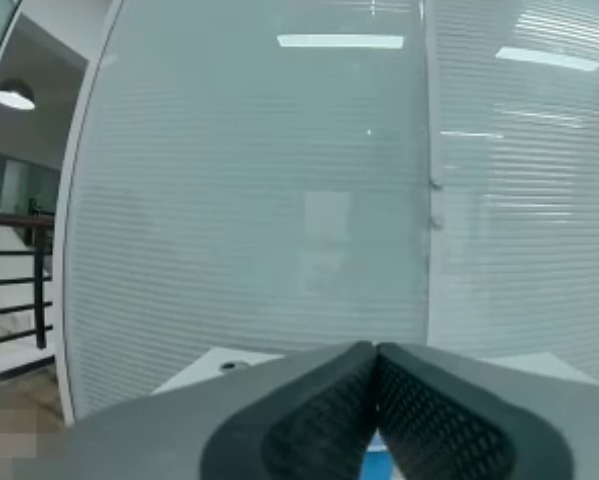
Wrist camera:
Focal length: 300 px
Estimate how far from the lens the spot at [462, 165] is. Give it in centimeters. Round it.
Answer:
Approximately 64 centimeters
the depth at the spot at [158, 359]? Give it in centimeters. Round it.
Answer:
Approximately 82 centimeters
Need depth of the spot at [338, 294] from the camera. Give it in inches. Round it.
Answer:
Approximately 28 inches
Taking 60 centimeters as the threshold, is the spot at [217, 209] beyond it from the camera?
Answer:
Yes
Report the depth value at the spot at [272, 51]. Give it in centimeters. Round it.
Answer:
Approximately 75 centimeters
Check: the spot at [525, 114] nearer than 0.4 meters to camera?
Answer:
No
